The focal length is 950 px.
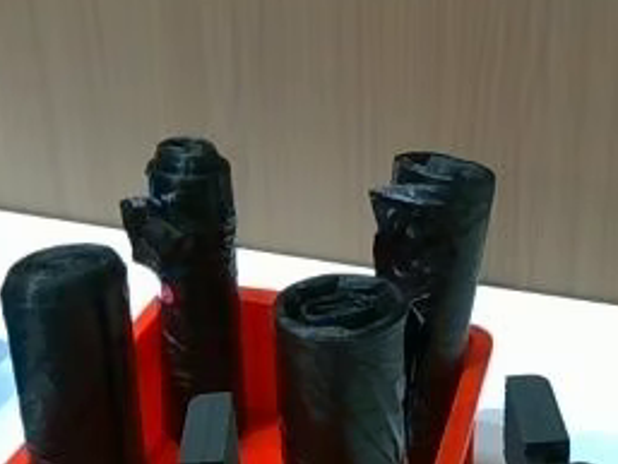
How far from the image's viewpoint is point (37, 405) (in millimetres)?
351

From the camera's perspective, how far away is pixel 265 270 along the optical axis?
0.67m

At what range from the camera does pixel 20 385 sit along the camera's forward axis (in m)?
0.35

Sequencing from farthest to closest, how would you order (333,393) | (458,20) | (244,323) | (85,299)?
(458,20), (244,323), (85,299), (333,393)

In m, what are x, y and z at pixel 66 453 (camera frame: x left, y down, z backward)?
(0.088, 0.080, -0.359)

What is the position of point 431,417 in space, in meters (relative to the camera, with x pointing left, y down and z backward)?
(-0.055, 0.082, -0.433)

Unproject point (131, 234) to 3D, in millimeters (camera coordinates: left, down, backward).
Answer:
(82, 0, -445)

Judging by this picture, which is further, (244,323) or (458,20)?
(458,20)

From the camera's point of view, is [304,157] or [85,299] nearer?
[85,299]

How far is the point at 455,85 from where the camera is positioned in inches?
22.83

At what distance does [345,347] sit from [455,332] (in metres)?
0.13

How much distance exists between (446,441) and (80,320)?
0.15 metres

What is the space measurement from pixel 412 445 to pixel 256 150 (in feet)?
0.92

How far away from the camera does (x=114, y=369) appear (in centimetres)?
35.8

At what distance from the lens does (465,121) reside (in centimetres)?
58.9

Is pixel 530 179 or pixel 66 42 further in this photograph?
pixel 66 42

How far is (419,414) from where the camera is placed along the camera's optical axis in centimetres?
43.1

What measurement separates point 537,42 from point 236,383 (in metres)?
0.26

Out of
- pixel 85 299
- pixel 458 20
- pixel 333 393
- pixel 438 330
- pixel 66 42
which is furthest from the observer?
pixel 66 42

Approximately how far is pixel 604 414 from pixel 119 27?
39.8 centimetres

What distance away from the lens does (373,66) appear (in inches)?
23.37

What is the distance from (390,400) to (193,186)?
16.2cm

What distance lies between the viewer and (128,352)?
365mm
